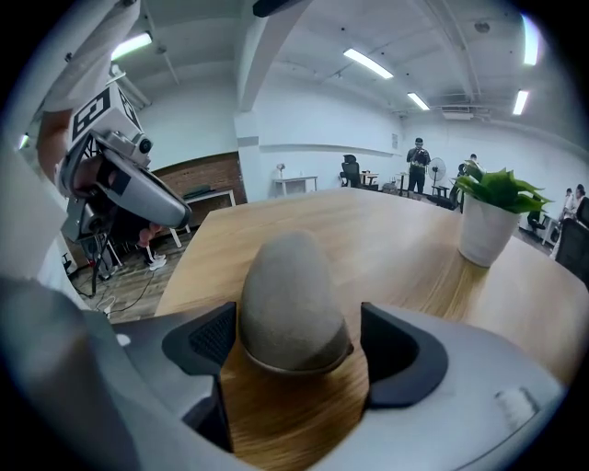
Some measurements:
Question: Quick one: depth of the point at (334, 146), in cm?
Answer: 313.8cm

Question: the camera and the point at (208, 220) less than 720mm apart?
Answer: Yes

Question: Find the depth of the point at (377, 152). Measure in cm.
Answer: 370.0cm

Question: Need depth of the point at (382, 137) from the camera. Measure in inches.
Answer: 137.1in

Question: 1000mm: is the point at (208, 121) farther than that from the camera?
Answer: Yes

